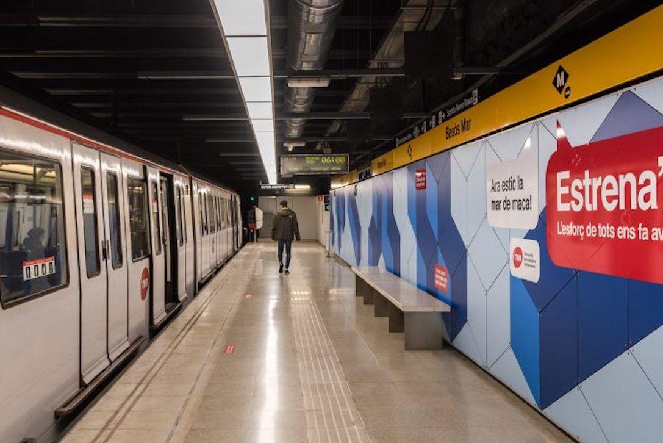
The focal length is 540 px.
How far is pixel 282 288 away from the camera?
981cm

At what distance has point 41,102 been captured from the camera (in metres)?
3.73

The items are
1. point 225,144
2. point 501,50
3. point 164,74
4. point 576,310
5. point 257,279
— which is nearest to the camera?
point 576,310

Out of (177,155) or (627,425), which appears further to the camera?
(177,155)

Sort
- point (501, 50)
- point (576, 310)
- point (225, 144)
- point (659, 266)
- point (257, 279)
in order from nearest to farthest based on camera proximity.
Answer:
point (659, 266)
point (576, 310)
point (501, 50)
point (257, 279)
point (225, 144)

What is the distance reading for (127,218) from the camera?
196 inches

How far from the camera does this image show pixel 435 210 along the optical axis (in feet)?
20.4

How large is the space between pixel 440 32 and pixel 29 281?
11.0ft

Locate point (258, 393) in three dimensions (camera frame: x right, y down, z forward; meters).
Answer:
(-0.56, 1.31, 4.12)

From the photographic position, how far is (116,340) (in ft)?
15.6

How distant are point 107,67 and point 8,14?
2283 millimetres

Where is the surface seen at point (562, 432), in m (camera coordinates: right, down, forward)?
(1.43, 1.31, 3.48)

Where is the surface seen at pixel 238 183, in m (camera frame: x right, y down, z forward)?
(-5.00, -2.06, 28.72)

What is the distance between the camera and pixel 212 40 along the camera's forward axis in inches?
257

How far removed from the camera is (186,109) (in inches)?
382

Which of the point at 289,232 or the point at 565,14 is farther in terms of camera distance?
the point at 289,232

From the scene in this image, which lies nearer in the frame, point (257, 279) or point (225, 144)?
point (257, 279)

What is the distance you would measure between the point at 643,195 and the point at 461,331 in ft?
9.50

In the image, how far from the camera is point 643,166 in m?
2.72

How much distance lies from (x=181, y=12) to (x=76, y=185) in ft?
8.54

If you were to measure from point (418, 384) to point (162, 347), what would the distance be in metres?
2.57

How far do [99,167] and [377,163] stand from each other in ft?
20.9

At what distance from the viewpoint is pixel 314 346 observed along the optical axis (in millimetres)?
5604
